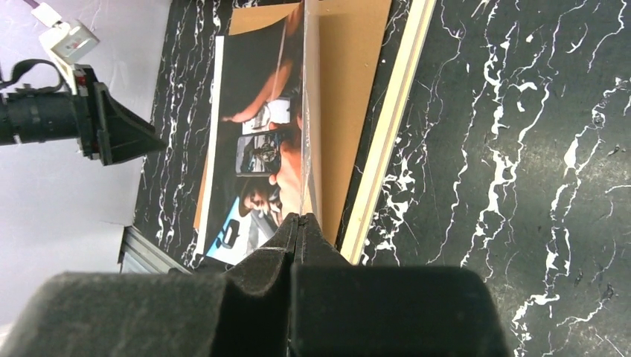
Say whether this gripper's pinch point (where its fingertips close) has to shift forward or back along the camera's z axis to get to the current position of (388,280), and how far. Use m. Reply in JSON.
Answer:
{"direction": "back", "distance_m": 0.116}

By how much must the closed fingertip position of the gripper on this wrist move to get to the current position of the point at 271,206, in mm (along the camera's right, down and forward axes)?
(-60, 20, 350)

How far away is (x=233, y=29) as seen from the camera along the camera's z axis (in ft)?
1.863

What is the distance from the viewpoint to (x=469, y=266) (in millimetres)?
342

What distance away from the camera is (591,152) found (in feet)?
0.945

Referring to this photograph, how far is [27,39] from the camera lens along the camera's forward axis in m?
0.544

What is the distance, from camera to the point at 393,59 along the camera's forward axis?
399 millimetres

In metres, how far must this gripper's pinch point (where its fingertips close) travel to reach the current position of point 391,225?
0.266

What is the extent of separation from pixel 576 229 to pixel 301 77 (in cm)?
37.3

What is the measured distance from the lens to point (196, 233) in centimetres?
61.0

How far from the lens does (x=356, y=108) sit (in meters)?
0.423

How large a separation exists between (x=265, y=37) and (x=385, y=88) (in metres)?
0.235

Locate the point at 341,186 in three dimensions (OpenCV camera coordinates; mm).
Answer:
(35, 6, 432)

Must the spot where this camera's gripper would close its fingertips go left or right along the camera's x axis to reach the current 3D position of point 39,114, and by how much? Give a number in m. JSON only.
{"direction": "left", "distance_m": 0.298}

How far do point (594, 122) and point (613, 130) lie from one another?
1.5cm

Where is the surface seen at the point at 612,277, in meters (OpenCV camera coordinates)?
(0.257, 0.083, 0.277)

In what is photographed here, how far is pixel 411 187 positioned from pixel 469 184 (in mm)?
63

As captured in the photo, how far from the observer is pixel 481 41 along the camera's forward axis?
34.3 centimetres

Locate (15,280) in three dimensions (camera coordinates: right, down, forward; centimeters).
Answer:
(-58.4, 19.3, 62.2)

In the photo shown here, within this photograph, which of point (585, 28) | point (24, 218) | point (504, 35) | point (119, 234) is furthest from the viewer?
point (119, 234)

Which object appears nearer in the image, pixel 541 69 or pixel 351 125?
pixel 541 69

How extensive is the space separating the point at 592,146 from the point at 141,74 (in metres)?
0.776

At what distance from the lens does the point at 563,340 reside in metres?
0.295

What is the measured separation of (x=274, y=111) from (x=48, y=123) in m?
0.280

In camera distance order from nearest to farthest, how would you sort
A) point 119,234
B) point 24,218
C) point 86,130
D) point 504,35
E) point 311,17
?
point 504,35 < point 86,130 < point 311,17 < point 24,218 < point 119,234

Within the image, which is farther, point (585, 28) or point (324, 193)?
point (324, 193)

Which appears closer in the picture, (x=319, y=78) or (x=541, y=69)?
(x=541, y=69)
